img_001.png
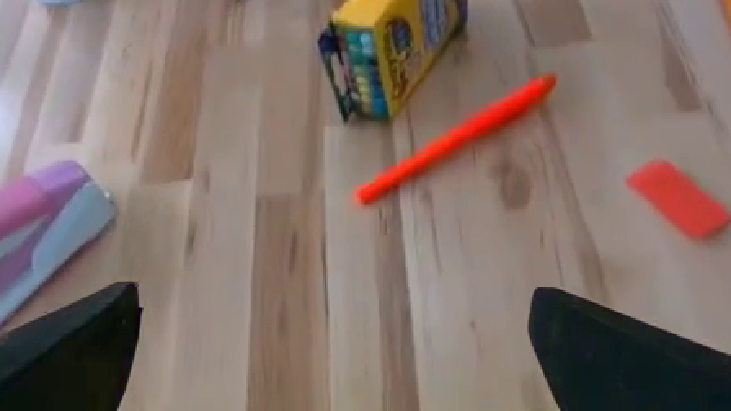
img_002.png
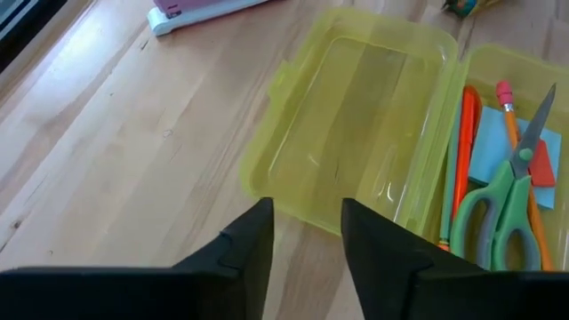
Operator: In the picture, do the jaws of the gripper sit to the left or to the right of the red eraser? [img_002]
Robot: Left
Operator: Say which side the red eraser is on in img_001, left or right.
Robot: Right
